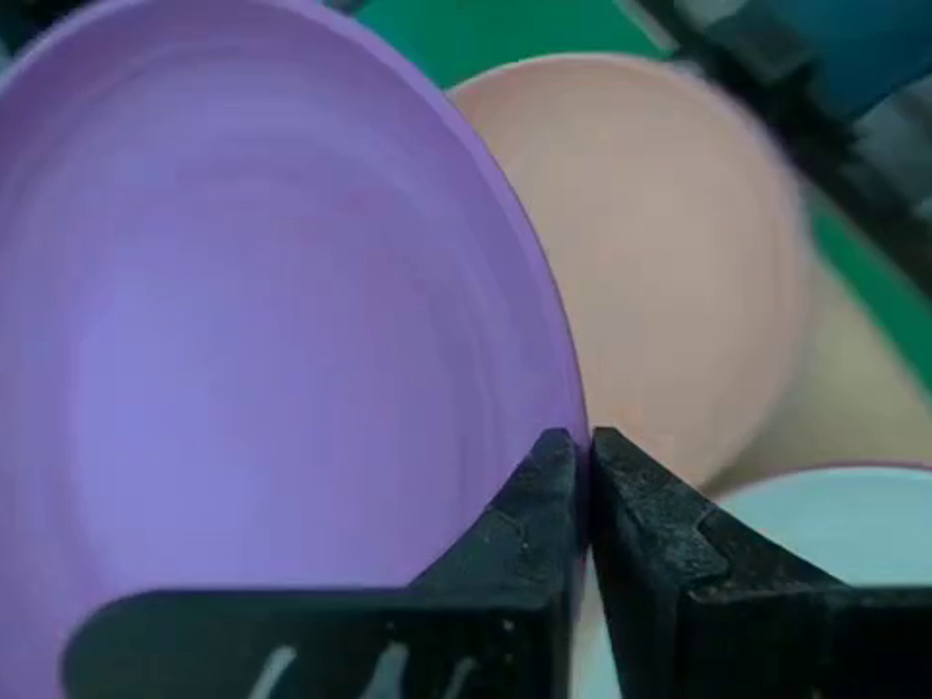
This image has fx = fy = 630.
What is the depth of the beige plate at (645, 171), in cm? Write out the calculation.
Actual size: about 16.2 cm
Edge pixels: (587, 55), (750, 437)
Apparent size = sqrt((750 - 587)^2 + (437 - 55)^2) = 415 px
Depth = focal length * actual size / apparent size = 630 * 16.2 / 415 = 24.6 cm
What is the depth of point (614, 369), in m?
0.256
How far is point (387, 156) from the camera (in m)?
0.130
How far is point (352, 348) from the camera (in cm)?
14.5
